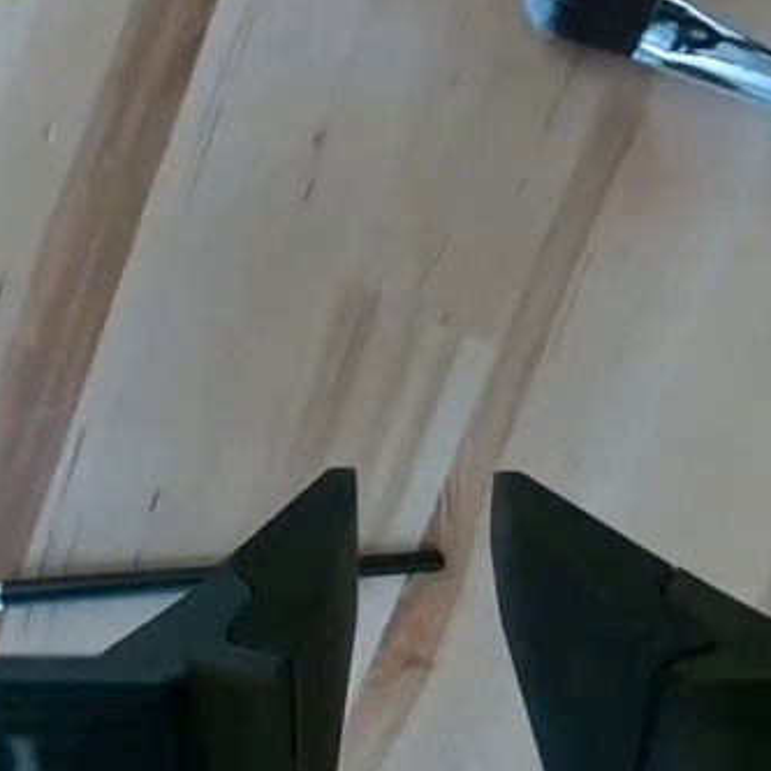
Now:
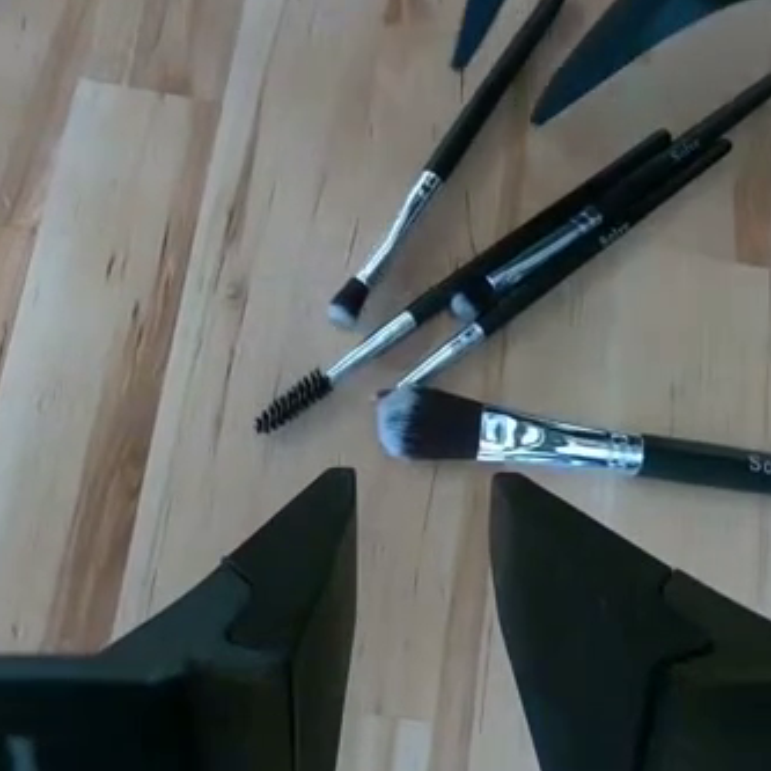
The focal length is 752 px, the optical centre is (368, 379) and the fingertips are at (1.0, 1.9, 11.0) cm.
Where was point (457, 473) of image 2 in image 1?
[601, 69]
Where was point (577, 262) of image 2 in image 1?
out of view
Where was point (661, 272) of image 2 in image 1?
out of view
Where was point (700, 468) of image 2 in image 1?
out of view
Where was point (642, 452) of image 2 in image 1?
out of view
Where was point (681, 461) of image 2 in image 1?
out of view
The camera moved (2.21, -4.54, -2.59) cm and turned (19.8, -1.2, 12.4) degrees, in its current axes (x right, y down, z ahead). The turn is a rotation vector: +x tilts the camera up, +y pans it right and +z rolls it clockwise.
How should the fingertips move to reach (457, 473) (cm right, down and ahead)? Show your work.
In image 1: (601, 69)
Lens distortion: small
Without the rotation = (601, 69) rotated by (-19.8, 1.2, -12.4) degrees = (558, 302)
Disparity in y = 302 - 473 = -171 px
Pixels from centre = 302 - 379 = -77 px
Depth = (focal length * move down - pixels from centre * move ahead) / disparity = (752 * (-4.54) - (-77) * (-2.59)) / (-171) = (-3414.08 - 199.43) / (-171) = -3613.51 / (-171) = 21.1 cm
Right of the camera = (x - centre x) * depth / focal length = (457 - 368) * 21.1 / 752 = 2.5 cm
Down from the camera = (y - centre y) * depth / focal length = (473 - 379) * 21.1 / 752 = 2.6 cm
Offset = (right, down, depth) - fingertips = (2.5, 2.6, 21.1) - (1.0, 1.9, 11.0) = (1.5, 0.7, 10.1) cm
Is that point where the fingertips would close? no
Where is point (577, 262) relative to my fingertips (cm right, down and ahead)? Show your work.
In image 1: out of view, so can't triangulate
Estimated depth ≈ 22.3 cm
Right of the camera = (x - centre x) * depth / focal length = (577 - 368) * 22.3 / 752 = 6.2 cm
Down from the camera = (y - centre y) * depth / focal length = (262 - 379) * 22.3 / 752 = -3.5 cm
Offset = (right, down, depth) - fingertips = (6.2, -3.5, 22.3) - (1.0, 1.9, 11.0) = (5.2, -5.4, 11.3) cm
Is that point where the fingertips would close? no
